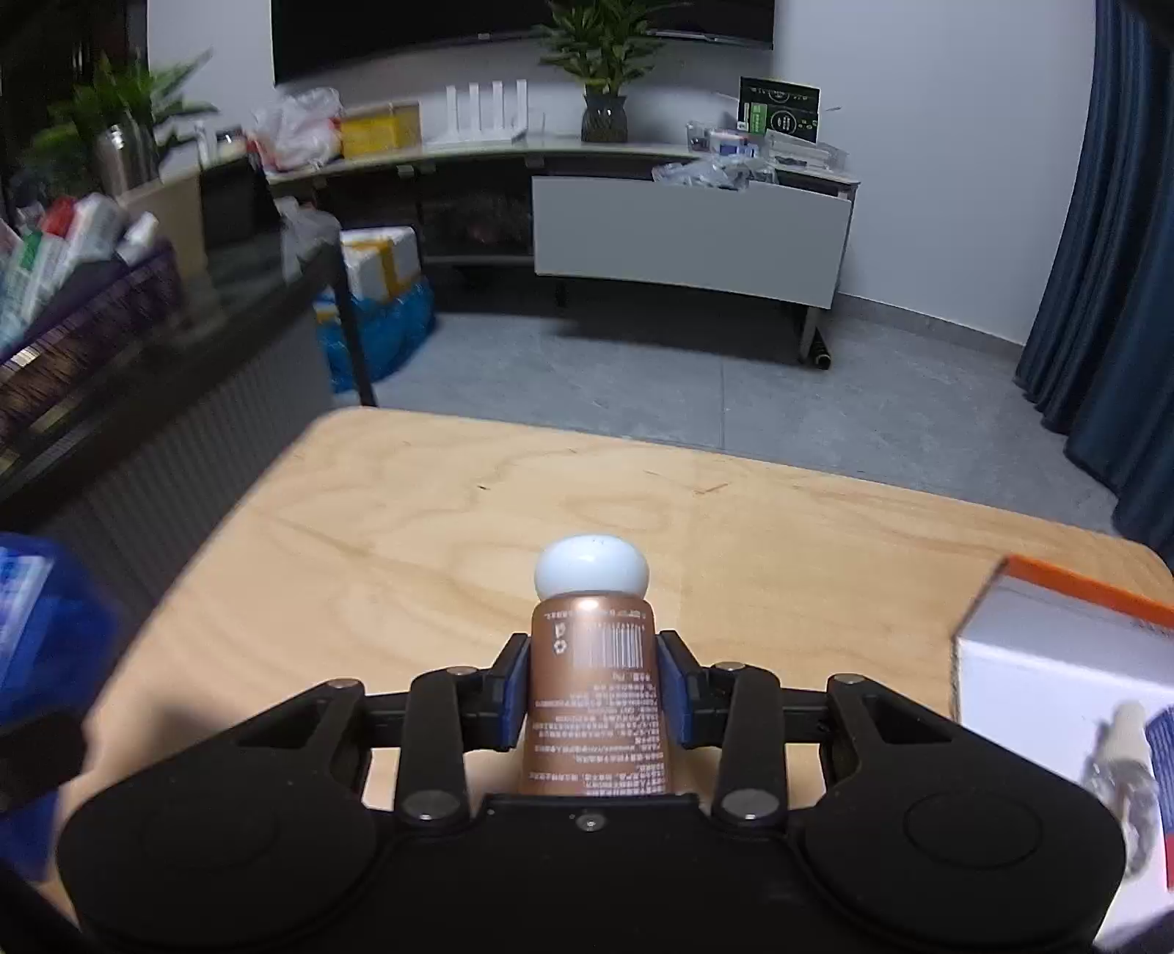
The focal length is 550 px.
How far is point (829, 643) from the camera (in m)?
0.182
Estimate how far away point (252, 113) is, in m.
1.079
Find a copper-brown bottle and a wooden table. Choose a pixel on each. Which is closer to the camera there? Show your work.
Copper-brown bottle: pixel (593, 661), depth ≈ 11.5 cm
Wooden table: pixel (441, 529), depth ≈ 22.3 cm
Compare the depths: 11.5 < 22.3
Answer: copper-brown bottle
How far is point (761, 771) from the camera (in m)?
0.062
